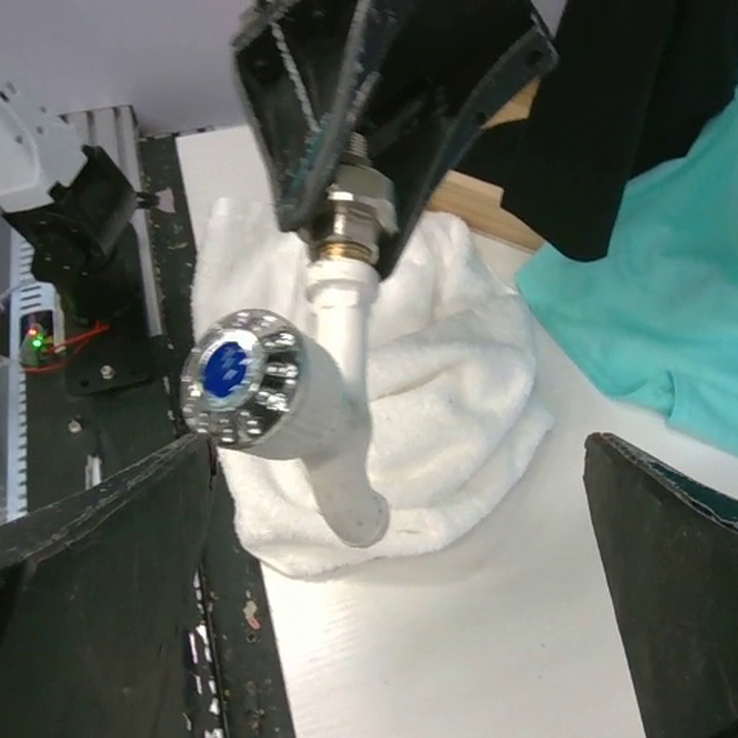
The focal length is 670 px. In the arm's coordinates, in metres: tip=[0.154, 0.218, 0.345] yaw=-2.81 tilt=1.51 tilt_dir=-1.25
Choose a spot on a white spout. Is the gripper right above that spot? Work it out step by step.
White spout: pixel (334, 402)
Spot straight below the gripper: (384, 707)
Offset right in the picture ≈ -0.017 m
Offset up in the picture ≈ 0.029 m
Picture right, in the arm's axes = (cos(yaw), sin(yaw)) = (cos(-2.81), sin(-2.81)) = (-0.946, -0.326)
Picture up, in the arm's axes = (-sin(yaw), cos(yaw)) = (0.326, -0.946)
Move = offset right × picture right + offset up × picture up = -0.017 × (-0.946, -0.326) + 0.029 × (0.326, -0.946) = (0.026, -0.022) m
Goal = tip + move = (0.154, 0.218) + (0.026, -0.022) = (0.180, 0.196) m
Distance to move = √(0.026² + (-0.022)²) = 0.034 m
Lined up (within 0.02 m)? 0.034 ≥ 0.02, so no
